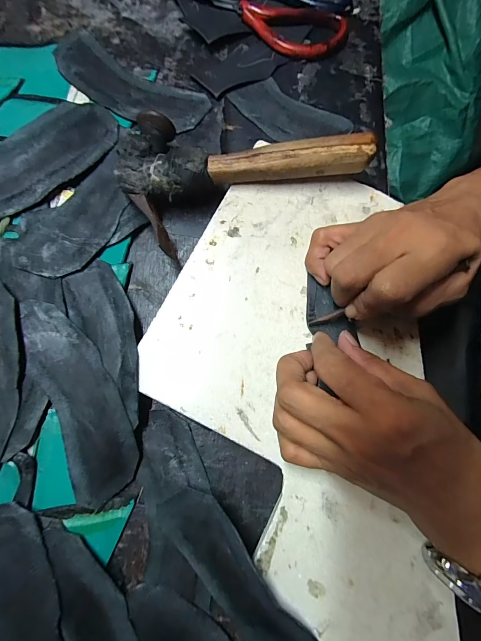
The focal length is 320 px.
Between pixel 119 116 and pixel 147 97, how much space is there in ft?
0.106

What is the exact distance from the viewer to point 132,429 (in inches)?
8.76

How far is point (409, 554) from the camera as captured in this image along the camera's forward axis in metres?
0.201

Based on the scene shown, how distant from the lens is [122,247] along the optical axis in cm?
26.1

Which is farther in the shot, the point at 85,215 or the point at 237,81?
the point at 237,81

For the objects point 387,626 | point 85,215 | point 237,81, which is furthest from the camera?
point 237,81

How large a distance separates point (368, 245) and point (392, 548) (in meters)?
0.189

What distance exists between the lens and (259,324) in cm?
23.2

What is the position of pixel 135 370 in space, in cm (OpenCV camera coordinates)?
(-7.3, 3.4, 22.4)

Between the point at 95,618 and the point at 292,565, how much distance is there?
128mm

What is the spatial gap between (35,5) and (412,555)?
566mm

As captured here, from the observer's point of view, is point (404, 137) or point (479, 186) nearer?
point (479, 186)

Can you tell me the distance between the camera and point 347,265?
190 mm

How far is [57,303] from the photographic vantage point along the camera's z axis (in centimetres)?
23.8

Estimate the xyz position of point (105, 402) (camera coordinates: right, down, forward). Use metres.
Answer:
(-0.093, 0.056, 0.222)

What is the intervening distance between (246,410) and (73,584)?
153mm

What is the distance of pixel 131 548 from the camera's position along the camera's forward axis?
22.2cm

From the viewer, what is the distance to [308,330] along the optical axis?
231 mm

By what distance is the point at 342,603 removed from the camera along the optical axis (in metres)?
0.196

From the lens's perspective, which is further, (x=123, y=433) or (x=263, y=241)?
(x=263, y=241)

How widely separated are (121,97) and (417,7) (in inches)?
31.11

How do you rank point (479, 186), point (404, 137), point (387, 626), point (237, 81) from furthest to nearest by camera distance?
point (404, 137)
point (237, 81)
point (479, 186)
point (387, 626)

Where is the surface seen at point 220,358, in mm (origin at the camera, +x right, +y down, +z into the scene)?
(-14, 27, 227)
